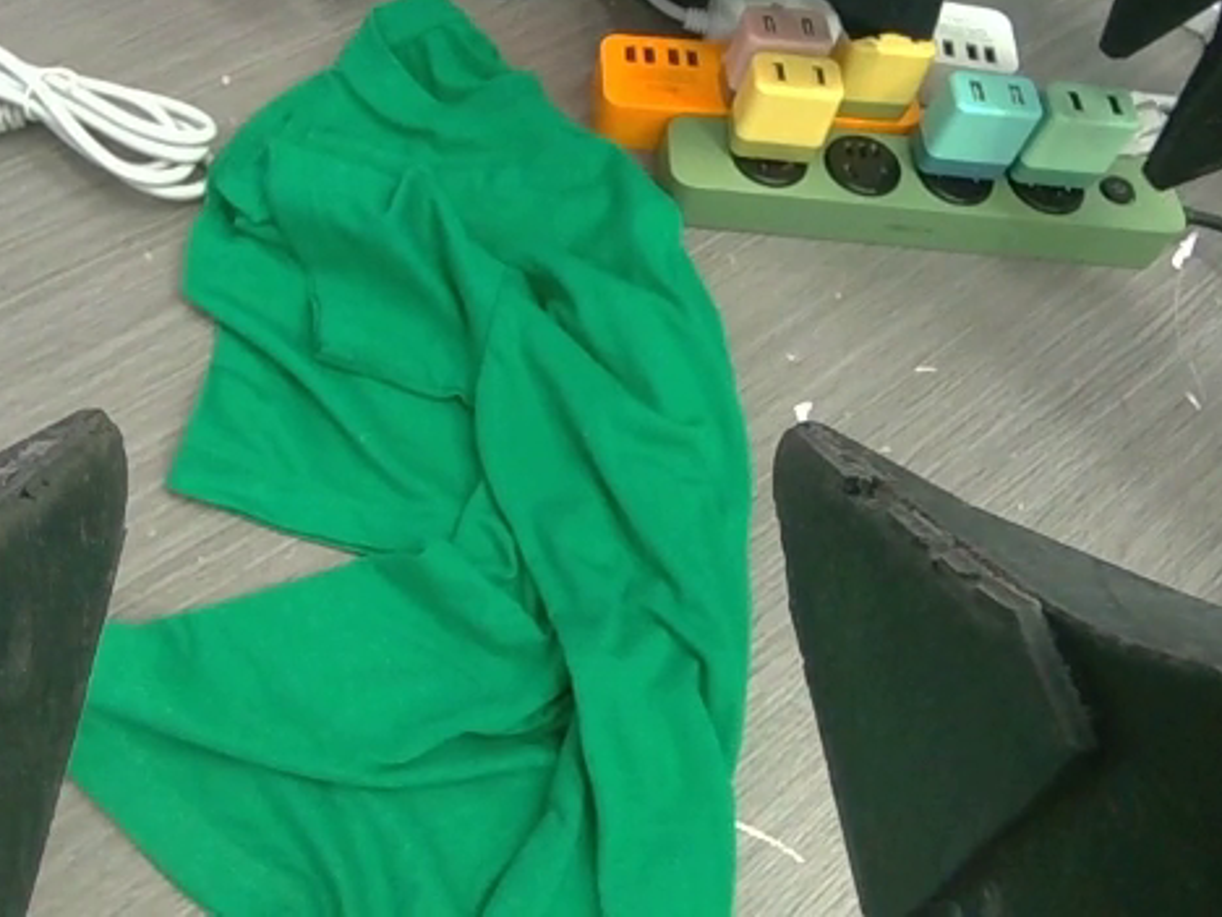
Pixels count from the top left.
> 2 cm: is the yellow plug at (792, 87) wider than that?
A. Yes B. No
A
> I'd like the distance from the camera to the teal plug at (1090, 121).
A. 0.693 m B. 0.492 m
B
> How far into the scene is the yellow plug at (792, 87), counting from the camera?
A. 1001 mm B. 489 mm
B
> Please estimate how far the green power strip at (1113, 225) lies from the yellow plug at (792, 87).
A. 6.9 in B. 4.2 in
A
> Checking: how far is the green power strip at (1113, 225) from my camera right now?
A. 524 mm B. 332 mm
A
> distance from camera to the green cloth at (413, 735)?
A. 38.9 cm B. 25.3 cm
A
